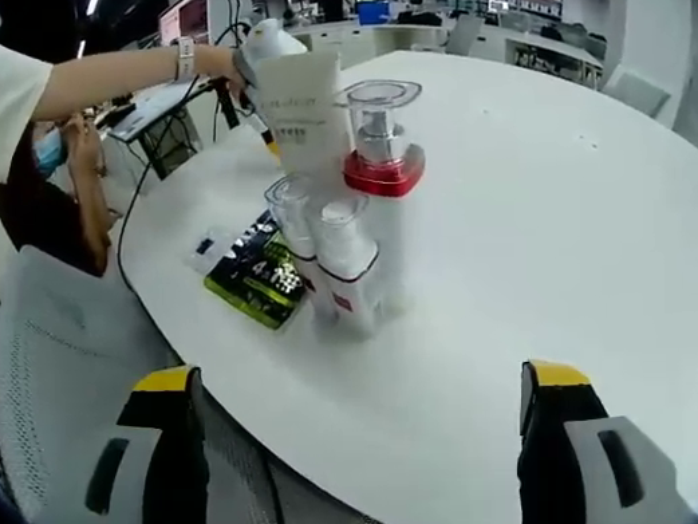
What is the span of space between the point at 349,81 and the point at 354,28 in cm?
206.7

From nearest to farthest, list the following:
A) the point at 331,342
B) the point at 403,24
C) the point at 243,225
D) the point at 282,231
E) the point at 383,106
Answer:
the point at 383,106 < the point at 282,231 < the point at 331,342 < the point at 243,225 < the point at 403,24

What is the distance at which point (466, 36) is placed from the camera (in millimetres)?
1349

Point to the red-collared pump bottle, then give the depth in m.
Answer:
[383,189], 0.133 m

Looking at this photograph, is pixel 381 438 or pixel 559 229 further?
pixel 559 229

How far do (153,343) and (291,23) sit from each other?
13.565 feet

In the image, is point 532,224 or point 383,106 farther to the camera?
point 532,224

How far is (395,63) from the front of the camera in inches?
29.85

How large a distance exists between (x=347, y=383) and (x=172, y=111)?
0.579 metres

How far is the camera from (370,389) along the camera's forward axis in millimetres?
190

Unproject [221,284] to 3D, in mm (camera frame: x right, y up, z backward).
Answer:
(-130, -25, -271)

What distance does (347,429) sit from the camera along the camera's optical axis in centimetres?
17.3

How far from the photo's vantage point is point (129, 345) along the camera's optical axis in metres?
0.236

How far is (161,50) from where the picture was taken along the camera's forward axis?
22.2cm

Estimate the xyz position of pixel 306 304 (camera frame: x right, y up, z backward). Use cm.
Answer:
(-3.7, -3.7, -24.4)

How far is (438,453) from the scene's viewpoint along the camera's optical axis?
0.151 metres

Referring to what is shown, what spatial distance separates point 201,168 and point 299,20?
151.22 inches

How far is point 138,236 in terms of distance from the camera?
36.2 centimetres
